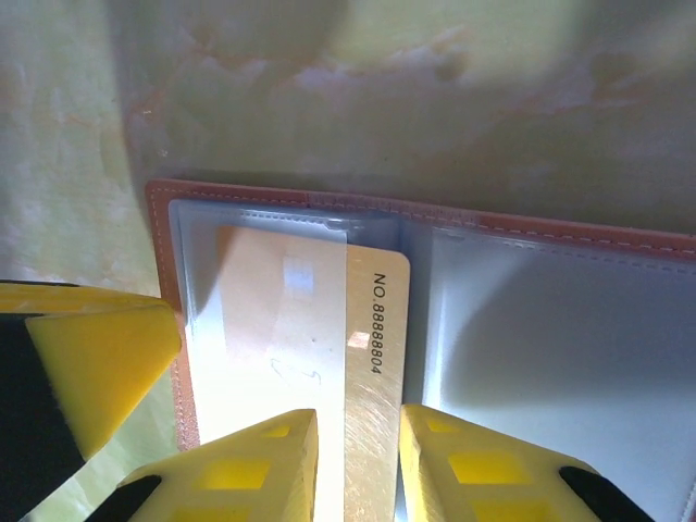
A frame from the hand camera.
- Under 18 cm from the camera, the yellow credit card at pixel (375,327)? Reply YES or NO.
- YES
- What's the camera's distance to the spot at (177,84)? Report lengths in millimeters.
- From the lens, the spot at (177,84) is about 119 mm away.
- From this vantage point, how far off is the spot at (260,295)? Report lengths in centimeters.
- The spot at (260,295) sits 11.1 cm from the camera.
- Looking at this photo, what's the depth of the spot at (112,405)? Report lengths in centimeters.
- Measured from the camera, the spot at (112,405) is 10.1 cm away.
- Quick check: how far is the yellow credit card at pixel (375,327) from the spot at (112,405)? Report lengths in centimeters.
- The segment joining the yellow credit card at pixel (375,327) and the spot at (112,405) has a length of 6.6 cm.
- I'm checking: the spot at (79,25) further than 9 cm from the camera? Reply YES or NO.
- YES
